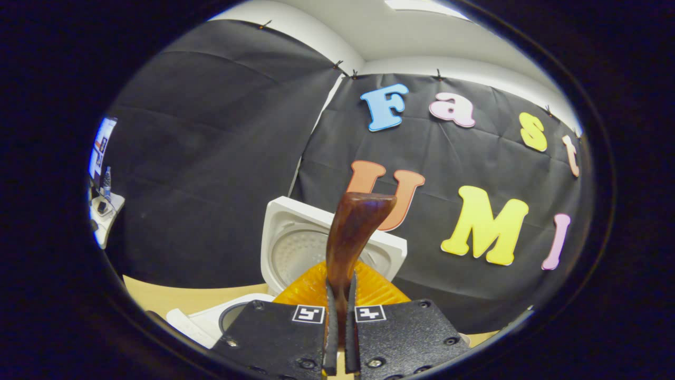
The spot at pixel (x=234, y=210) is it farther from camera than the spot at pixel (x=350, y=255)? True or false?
True.
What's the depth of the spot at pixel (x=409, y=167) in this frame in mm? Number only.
639
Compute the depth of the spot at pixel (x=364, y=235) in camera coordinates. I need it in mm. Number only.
88
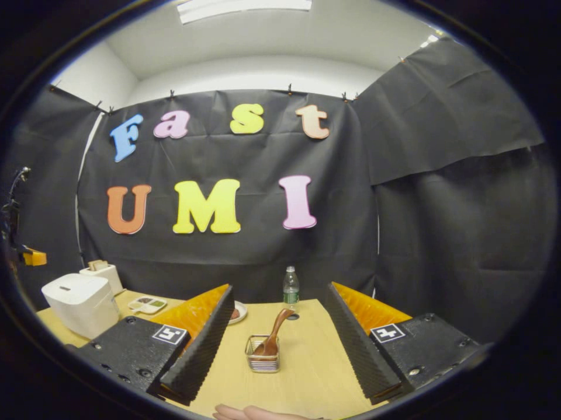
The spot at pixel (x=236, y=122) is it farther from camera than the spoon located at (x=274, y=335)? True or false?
True.
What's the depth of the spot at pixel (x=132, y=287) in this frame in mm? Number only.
714
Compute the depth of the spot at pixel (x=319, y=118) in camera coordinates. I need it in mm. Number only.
1045
